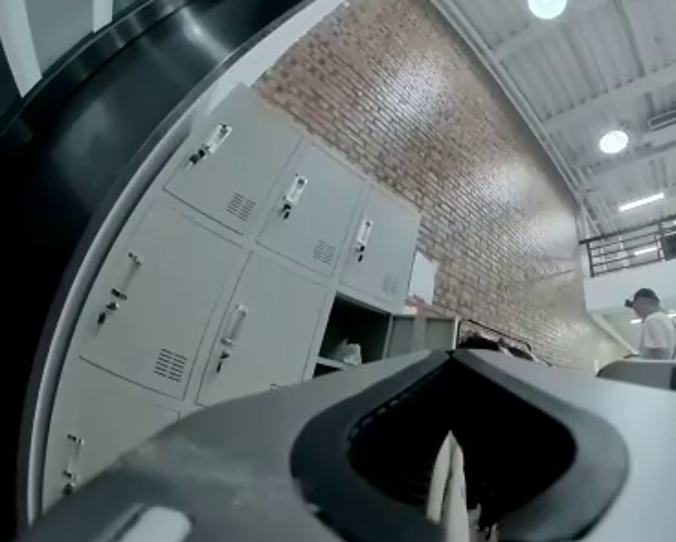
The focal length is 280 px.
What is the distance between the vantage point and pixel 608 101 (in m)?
2.34

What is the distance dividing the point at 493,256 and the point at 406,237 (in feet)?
4.56

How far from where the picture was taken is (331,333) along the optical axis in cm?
120.3

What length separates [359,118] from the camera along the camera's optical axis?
1603 millimetres

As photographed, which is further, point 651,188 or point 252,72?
point 651,188

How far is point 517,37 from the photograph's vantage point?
2.37 m

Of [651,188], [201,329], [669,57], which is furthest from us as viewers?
[651,188]

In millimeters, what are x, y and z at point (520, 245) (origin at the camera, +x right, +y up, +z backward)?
(1812, 195, -2386)

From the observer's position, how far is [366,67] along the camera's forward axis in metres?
1.69

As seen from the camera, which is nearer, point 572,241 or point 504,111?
point 504,111

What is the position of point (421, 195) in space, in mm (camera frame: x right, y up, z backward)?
(551, 505, -1776)

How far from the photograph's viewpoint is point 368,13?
69.50 inches

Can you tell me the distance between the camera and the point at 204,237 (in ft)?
2.52

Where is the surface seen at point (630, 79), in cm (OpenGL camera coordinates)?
(419.9, 273.0, -190.7)

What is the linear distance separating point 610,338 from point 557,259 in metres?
3.03

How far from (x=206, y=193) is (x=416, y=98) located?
1894 mm

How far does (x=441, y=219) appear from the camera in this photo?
1.84 metres

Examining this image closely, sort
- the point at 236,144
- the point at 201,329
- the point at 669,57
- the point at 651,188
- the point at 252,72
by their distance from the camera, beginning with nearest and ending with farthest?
the point at 201,329, the point at 236,144, the point at 252,72, the point at 669,57, the point at 651,188

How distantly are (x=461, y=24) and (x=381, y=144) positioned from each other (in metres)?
2.85

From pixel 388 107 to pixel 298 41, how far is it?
0.76 m

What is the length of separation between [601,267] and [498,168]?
3.18 meters

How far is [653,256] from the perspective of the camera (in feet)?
9.08

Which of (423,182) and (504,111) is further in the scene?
(504,111)
